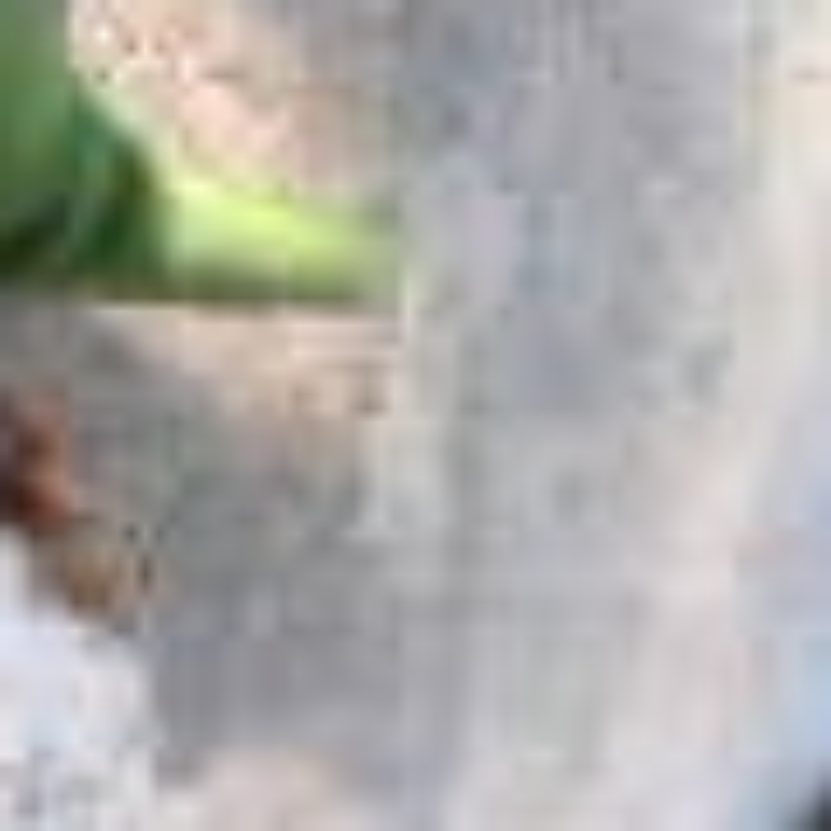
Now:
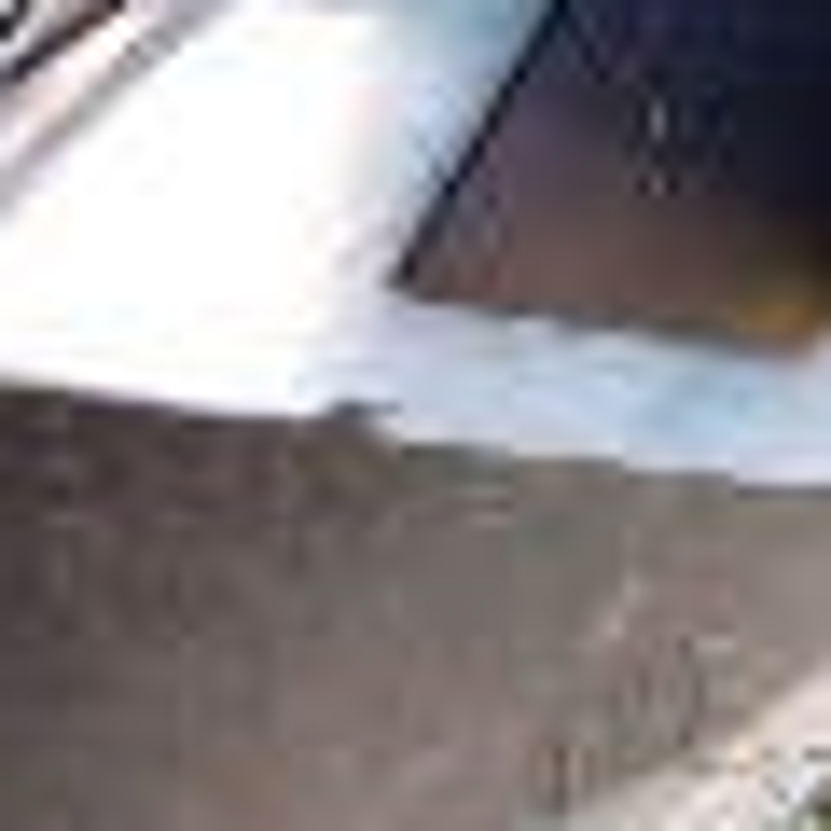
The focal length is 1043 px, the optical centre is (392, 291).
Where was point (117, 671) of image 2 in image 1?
out of view
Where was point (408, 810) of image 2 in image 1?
out of view
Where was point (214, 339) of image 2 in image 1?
out of view
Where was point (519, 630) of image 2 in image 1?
out of view
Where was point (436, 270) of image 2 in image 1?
out of view
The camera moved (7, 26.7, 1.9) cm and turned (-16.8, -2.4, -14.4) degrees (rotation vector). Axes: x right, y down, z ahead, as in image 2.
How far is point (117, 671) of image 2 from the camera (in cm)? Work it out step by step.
Same point in image 1: out of view, so can't triangulate
Estimated depth ≈ 129.4 cm
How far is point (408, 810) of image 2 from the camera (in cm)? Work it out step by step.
Same point in image 1: out of view, so can't triangulate
Estimated depth ≈ 197.5 cm
